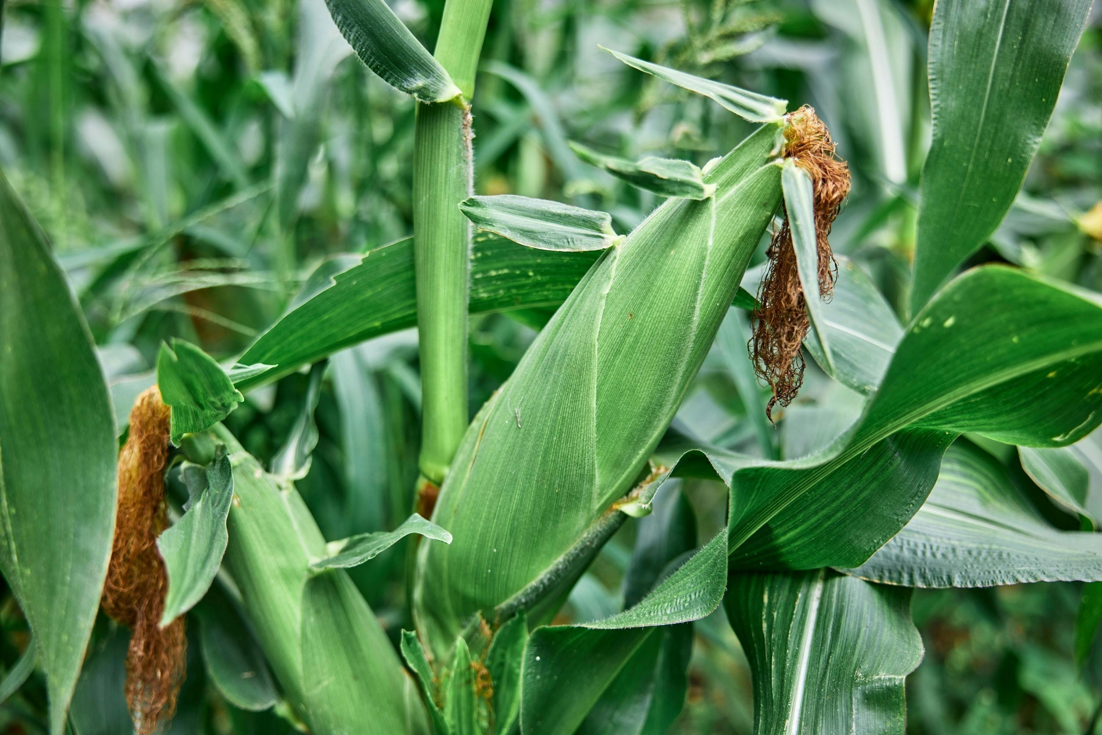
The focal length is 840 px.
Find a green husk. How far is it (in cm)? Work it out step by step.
Location: (585, 393)
Edge pixels: (422, 636), (779, 129)
Size in pixels = sqrt((779 - 422)**2 + (636 - 129)**2) = 620 px
Actual size ~ 23.7 cm
Distance = focal length * actual size / size in pixels = 840 * 23.7 / 620 = 32.1 cm
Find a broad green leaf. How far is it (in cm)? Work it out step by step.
Location: (393, 301)
Edge pixels: (238, 360), (598, 255)
Size in pixels = sqrt((598 - 238)**2 + (360 - 255)**2) = 375 px
Actual size ~ 16.8 cm
Distance = focal length * actual size / size in pixels = 840 * 16.8 / 375 = 37.6 cm
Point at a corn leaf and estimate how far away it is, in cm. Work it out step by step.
Location: (807, 249)
Edge pixels: (791, 159), (829, 373)
Size in pixels = sqrt((829 - 791)**2 + (373 - 159)**2) = 217 px
Actual size ~ 7.1 cm
Distance = focal length * actual size / size in pixels = 840 * 7.1 / 217 = 27.5 cm
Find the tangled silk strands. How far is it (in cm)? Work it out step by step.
Location: (782, 266)
Edge pixels: (769, 418), (813, 109)
Size in pixels = sqrt((813 - 769)**2 + (418 - 109)**2) = 312 px
Actual size ~ 11.8 cm
Distance = focal length * actual size / size in pixels = 840 * 11.8 / 312 = 31.8 cm
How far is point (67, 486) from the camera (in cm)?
28.2
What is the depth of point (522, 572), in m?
0.350
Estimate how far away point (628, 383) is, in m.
0.319
